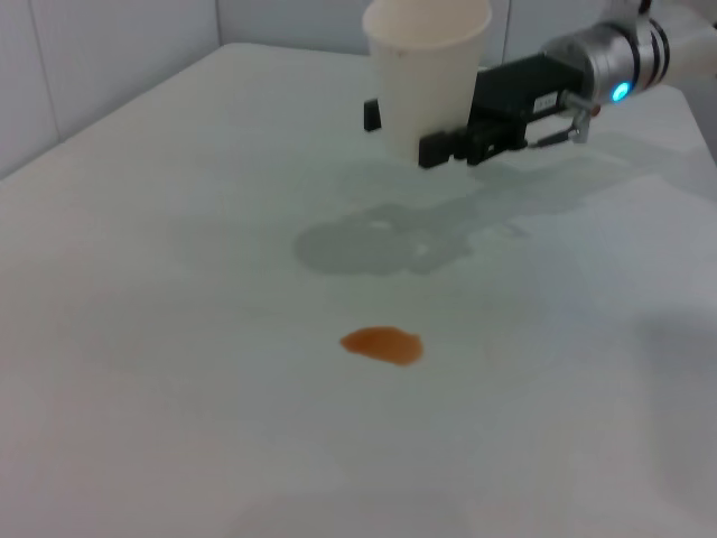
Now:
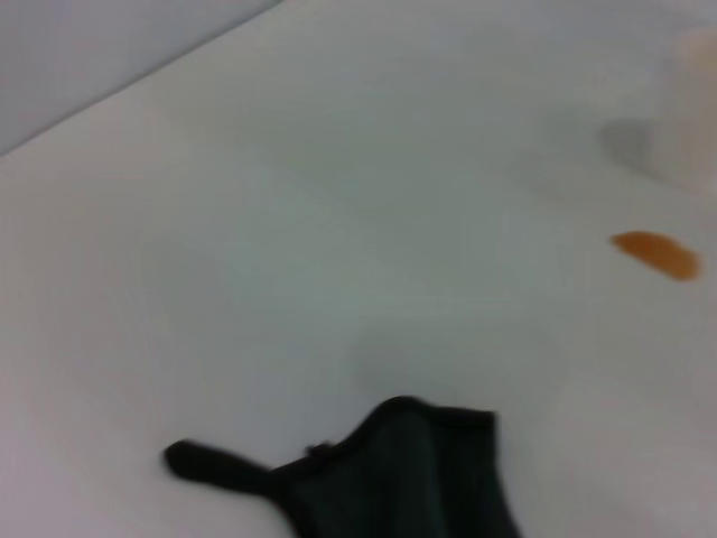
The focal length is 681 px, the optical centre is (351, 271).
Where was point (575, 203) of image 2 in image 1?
[301, 317]
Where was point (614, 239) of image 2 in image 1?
[344, 342]
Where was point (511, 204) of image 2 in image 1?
[237, 334]
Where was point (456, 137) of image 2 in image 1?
[175, 283]
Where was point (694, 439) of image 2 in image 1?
[446, 519]
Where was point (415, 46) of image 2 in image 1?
[126, 208]
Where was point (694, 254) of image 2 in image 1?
[417, 337]
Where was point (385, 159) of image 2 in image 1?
[98, 322]
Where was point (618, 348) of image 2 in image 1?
[360, 447]
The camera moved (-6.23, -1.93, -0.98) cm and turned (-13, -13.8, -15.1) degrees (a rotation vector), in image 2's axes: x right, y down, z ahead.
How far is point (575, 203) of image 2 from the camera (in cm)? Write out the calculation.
Match in image 1: (301, 317)
Lens distortion: small
Corrected for the turn = (301, 317) rotated by (13, 13.8, 15.1) degrees = (476, 169)
Parallax in x = 476 - 575 = -99 px
Pixels from centre = 476 - 351 = 125 px
Depth = (focal length · move right - pixels from centre · move ahead) / parallax = (681 · (-6.23) - 125 · (-0.98)) / (-99) = (-4242.63 - (-122.5)) / (-99) = -4120.13 / (-99) = 41.6 cm
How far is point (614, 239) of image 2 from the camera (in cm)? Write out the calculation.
Match in image 1: (344, 342)
Lens distortion: small
Corrected for the turn = (344, 342) rotated by (13, 13.8, 15.1) degrees = (512, 205)
Parallax in x = 512 - 614 = -102 px
Pixels from centre = 512 - 351 = 161 px
Depth = (focal length · move right - pixels from centre · move ahead) / parallax = (681 · (-6.23) - 161 · (-0.98)) / (-102) = (-4242.63 - (-157.78)) / (-102) = -4084.85 / (-102) = 40.0 cm
